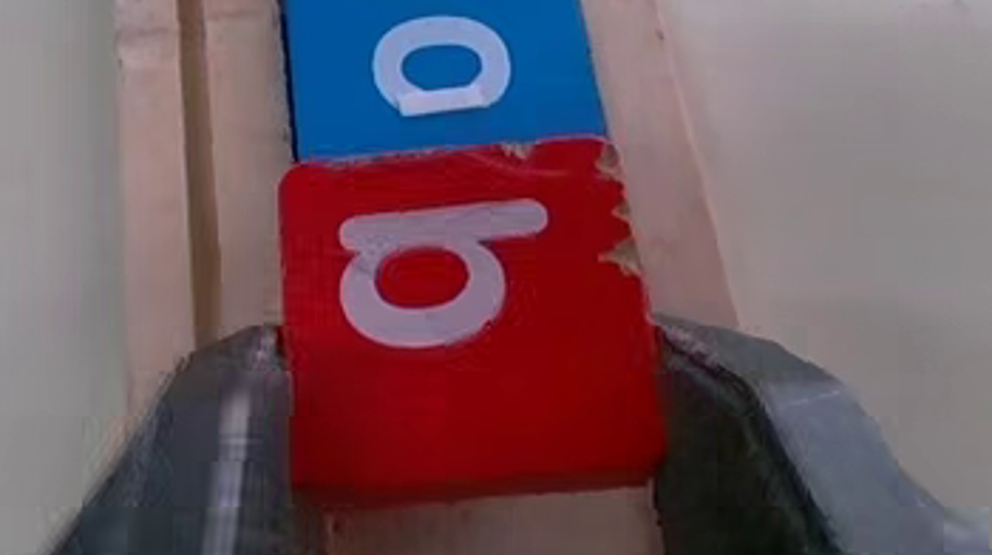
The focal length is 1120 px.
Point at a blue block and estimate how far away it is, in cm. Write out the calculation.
Position in the image: (452, 46)
Endpoints: (290, 62), (584, 36)
Size in pixels = √((584 − 290)² + (62 − 36)²) = 295 px
True size ≈ 3.2 cm
Depth = focal length × true size ÷ size in pixels = 1120 × 3.2 ÷ 295 = 12.1 cm
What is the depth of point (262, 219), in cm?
11.8
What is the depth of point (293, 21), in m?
0.12
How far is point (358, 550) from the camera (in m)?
0.10
